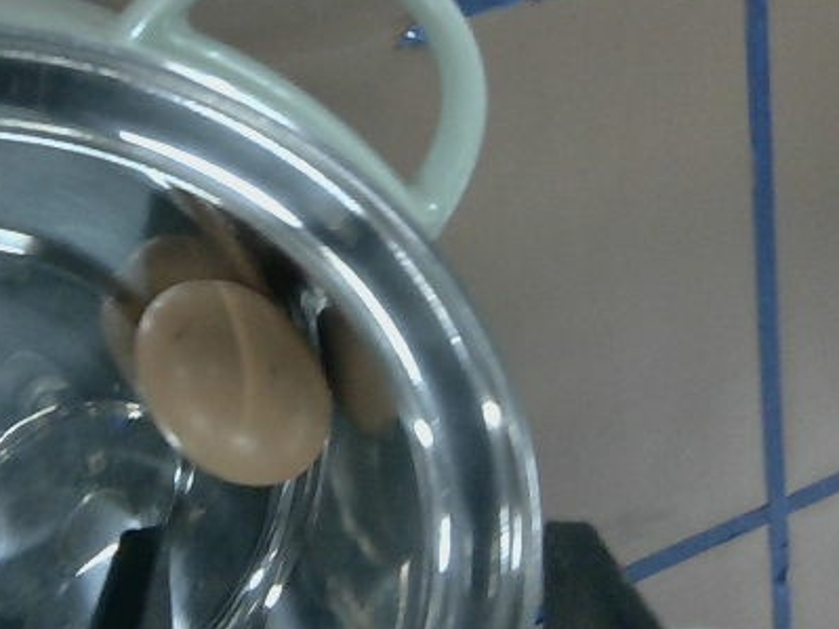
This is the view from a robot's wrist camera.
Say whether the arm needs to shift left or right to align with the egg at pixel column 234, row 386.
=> Left.
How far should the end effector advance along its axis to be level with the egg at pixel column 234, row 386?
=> 9 centimetres.
